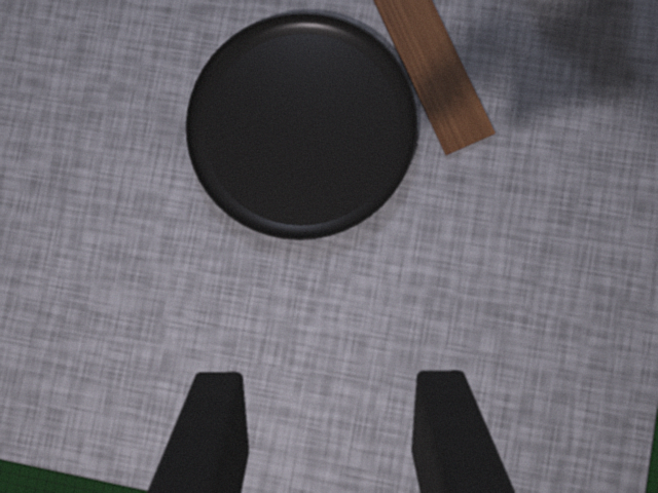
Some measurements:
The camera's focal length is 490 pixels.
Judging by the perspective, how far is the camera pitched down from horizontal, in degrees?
85 degrees
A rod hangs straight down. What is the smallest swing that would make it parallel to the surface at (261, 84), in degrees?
90 degrees
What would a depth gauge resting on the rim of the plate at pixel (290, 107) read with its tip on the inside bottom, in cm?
1 centimetre
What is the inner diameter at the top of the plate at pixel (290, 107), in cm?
15 centimetres
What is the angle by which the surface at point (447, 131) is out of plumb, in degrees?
90 degrees
